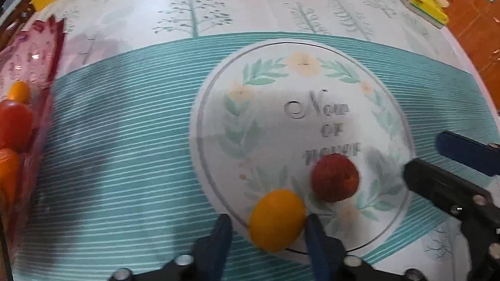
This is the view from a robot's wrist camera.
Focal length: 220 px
> Next, the distance between the red fruit at pixel <334, 177> and the small orange fruit at pixel <276, 221>. In inches, please. Reply in plain English.
The 3D distance between the red fruit at pixel <334, 177> and the small orange fruit at pixel <276, 221> comes to 1.8 inches.
> How much distance separates the camera from the small orange fruit at pixel <276, 221>, in inches? Reply in plain English.
The small orange fruit at pixel <276, 221> has a depth from the camera of 4.3 inches.
> For a 0.7 inches opening, is the small orange fruit at pixel <276, 221> narrow enough? True or false?
False
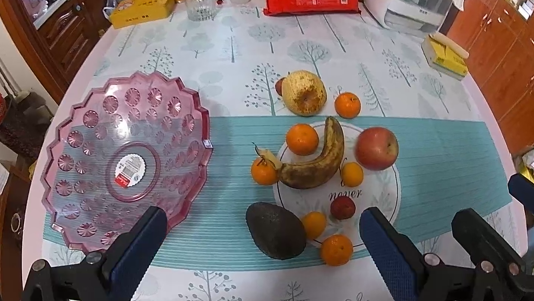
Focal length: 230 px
> Next, the distance between the browned banana at pixel <318, 161> and the pink plastic fruit bowl at pixel <127, 160>. In inches, please. Reply in plain English.
The 3D distance between the browned banana and the pink plastic fruit bowl comes to 11.1 inches.
> How much distance separates the camera from the red apple, in inches? Reply in plain English.
The red apple has a depth from the camera of 11.4 inches.
> For a 5 inches opening, is the dark avocado narrow enough? True or false?
True
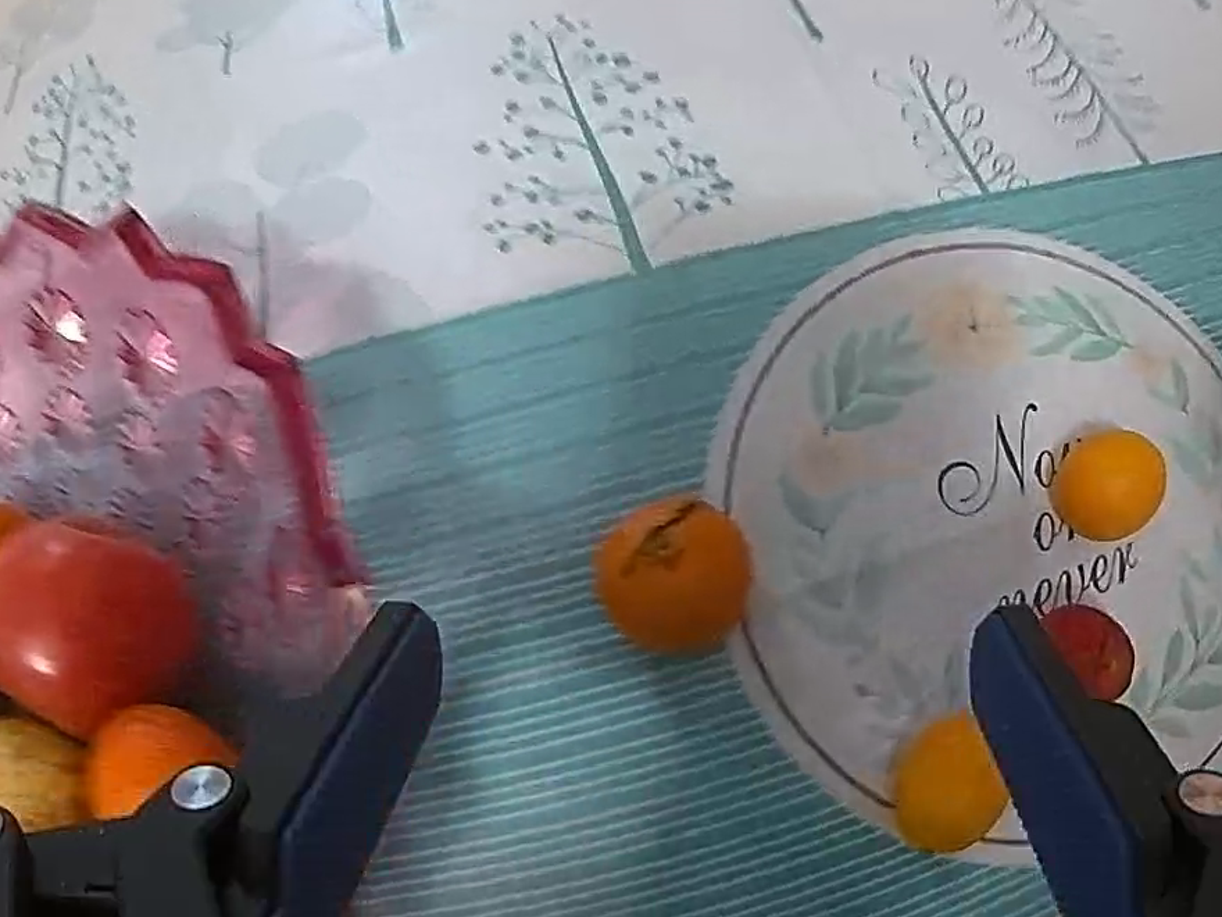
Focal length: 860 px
> Next, the distance between the tabletop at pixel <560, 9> and the loose orange at pixel <674, 573>. In inches, please. Reply in plain English.
The 3D distance between the tabletop and the loose orange comes to 9.4 inches.
> How much distance separates the camera from the tabletop, in inches? Reply in plain English.
The tabletop has a depth from the camera of 12.6 inches.
> For a 0.7 inches opening, is the loose orange narrow enough? True or false?
False
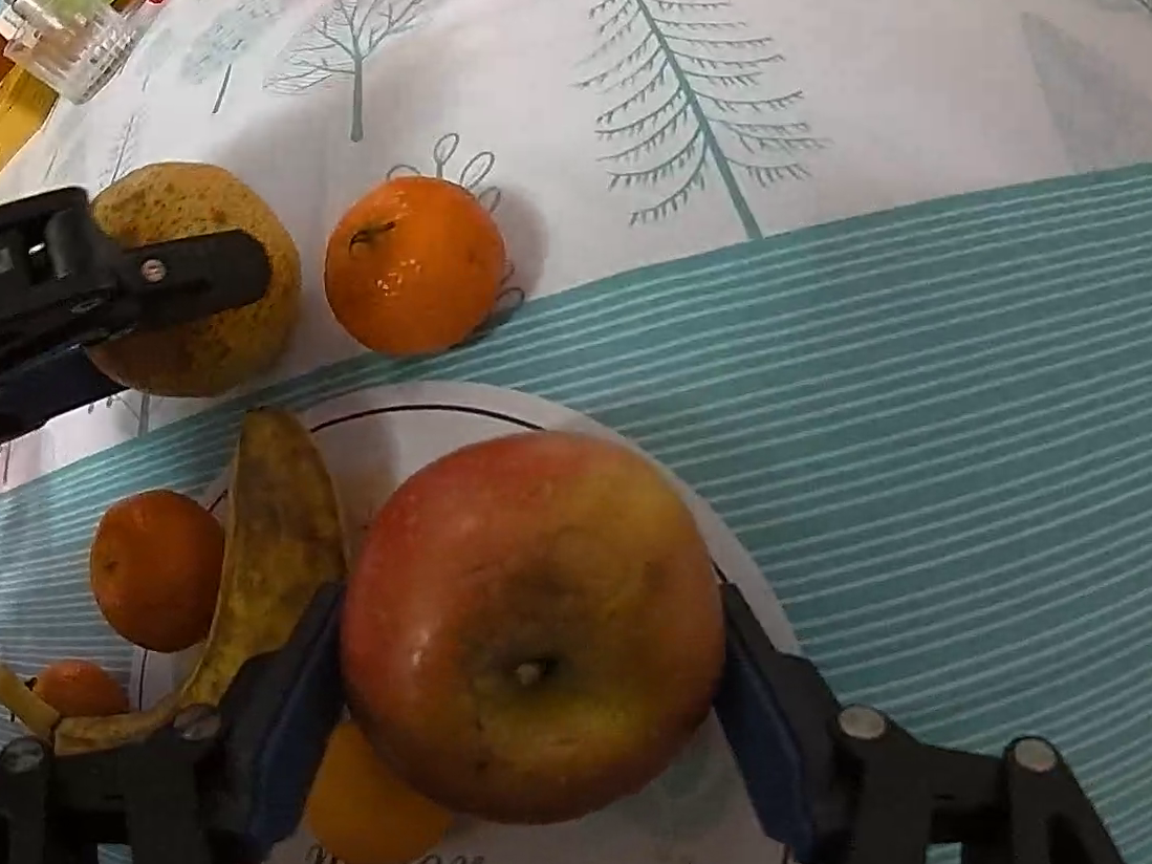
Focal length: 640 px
> Next, the distance between the red-yellow apple at pixel <530, 628> and the orange at pixel <414, 276>. In inches, please. Reply in plain English.
The 3D distance between the red-yellow apple and the orange comes to 3.3 inches.
> How much distance separates the camera from the red-yellow apple, in inches? Reply in plain English.
The red-yellow apple has a depth from the camera of 3.3 inches.
> For a 1 inch opening, is the orange narrow enough? True or false?
False
